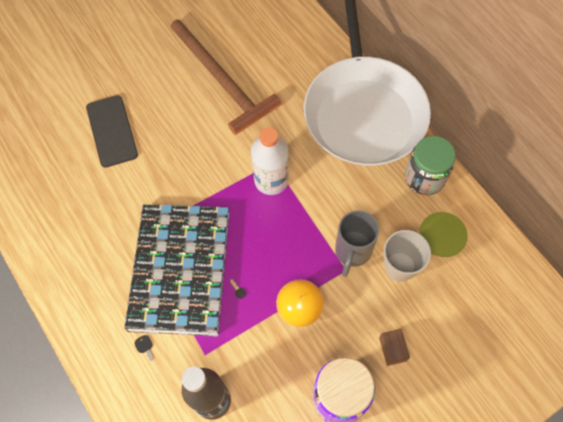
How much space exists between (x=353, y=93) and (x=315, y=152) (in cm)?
15.3

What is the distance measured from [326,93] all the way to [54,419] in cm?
108.2

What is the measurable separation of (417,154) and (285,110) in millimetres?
294

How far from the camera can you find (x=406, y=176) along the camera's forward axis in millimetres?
1203

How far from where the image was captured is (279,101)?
1.271 metres

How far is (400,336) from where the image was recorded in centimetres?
106.9

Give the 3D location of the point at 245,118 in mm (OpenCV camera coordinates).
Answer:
(-70, -177, 1251)

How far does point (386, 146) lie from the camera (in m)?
1.247

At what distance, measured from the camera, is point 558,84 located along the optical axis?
1.053m

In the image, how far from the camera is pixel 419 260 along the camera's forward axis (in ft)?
3.697

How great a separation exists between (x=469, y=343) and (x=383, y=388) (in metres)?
0.168

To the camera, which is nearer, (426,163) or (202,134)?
(426,163)

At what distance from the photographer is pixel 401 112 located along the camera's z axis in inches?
50.28

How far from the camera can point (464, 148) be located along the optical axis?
55.95 inches

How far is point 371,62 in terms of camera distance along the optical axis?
1.284 meters

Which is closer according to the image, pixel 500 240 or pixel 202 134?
pixel 500 240

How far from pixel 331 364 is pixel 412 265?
282 millimetres

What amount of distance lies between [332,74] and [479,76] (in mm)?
281

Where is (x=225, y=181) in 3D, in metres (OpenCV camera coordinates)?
(-0.104, -0.056, 1.228)

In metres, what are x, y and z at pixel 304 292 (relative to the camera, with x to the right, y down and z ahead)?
(0.038, 0.133, 1.065)
